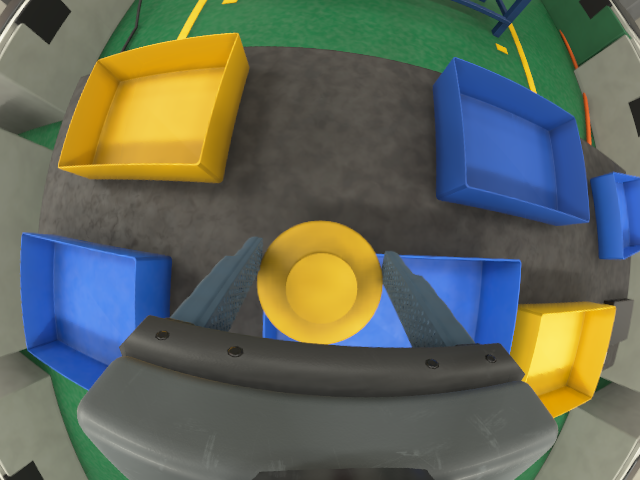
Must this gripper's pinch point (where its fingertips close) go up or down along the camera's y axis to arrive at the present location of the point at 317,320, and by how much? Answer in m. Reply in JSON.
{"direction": "down", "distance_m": 0.042}

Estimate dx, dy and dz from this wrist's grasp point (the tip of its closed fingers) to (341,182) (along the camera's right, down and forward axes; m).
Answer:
(0.043, -0.136, 0.334)

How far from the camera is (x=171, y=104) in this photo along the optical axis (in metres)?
0.533

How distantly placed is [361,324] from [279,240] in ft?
0.304

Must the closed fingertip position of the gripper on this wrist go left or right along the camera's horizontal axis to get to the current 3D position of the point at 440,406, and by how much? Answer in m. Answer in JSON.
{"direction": "right", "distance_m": 0.028}

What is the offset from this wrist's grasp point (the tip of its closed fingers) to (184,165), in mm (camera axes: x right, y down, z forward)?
(-240, -145, 196)

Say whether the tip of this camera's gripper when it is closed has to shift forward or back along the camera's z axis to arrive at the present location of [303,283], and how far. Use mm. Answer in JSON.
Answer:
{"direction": "back", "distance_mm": 28}

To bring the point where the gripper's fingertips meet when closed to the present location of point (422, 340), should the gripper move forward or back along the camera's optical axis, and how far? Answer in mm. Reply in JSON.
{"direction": "back", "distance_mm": 91}

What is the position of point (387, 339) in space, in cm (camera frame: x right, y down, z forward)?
(14.6, 21.6, 52.7)

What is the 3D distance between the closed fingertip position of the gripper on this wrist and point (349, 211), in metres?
0.345

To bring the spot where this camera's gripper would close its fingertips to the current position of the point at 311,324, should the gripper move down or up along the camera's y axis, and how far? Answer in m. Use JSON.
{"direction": "down", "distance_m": 0.051}

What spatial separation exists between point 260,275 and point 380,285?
0.309ft

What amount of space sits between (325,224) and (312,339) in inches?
3.59

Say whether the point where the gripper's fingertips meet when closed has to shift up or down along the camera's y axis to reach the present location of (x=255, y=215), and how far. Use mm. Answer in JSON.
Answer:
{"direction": "up", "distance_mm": 66}

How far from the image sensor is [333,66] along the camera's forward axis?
55.5 cm

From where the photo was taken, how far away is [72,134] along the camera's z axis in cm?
41.4

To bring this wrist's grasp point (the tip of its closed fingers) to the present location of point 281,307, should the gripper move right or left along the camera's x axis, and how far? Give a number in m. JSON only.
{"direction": "left", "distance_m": 0.032}

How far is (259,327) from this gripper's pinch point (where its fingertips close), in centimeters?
38.2

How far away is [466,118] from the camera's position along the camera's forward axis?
0.558 metres

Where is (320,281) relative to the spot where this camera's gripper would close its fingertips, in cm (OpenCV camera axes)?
(-0.2, 1.4, -2.8)
